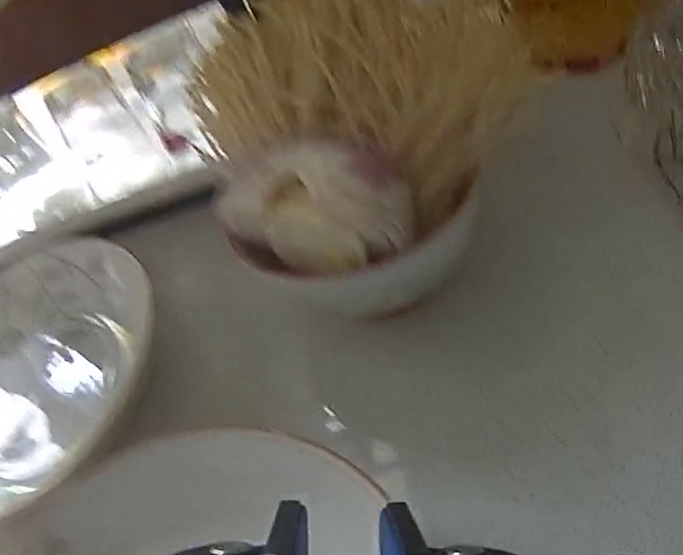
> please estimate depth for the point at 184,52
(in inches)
The camera is 16.9 inches from the point at 184,52.
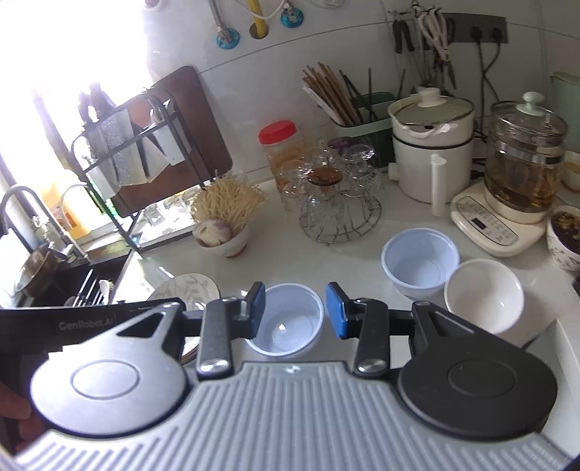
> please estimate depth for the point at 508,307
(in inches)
The camera is 10.1 inches from the point at 508,307.
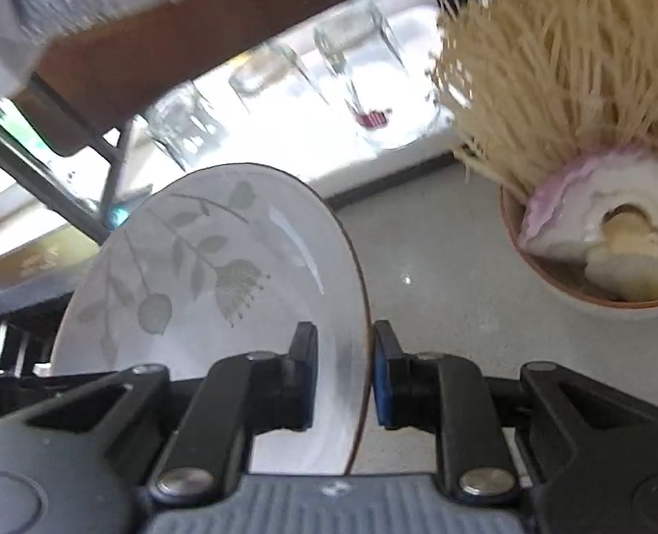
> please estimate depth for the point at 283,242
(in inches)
The camera is 7.1 inches from the point at 283,242.
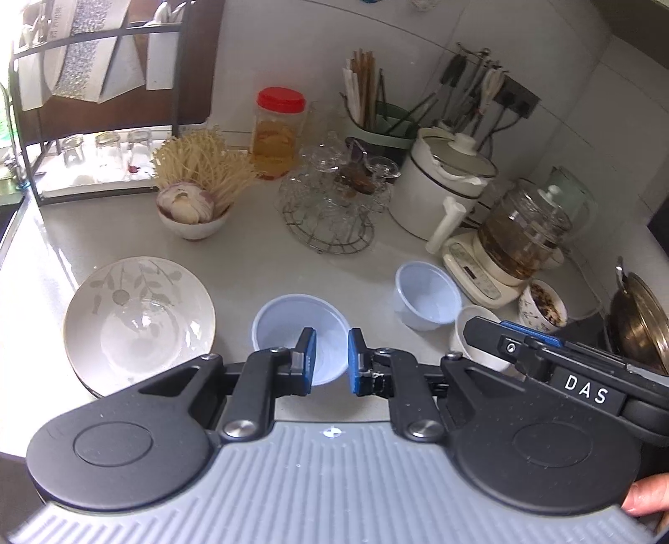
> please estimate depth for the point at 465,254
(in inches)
The camera is 22.9 inches from the point at 465,254.
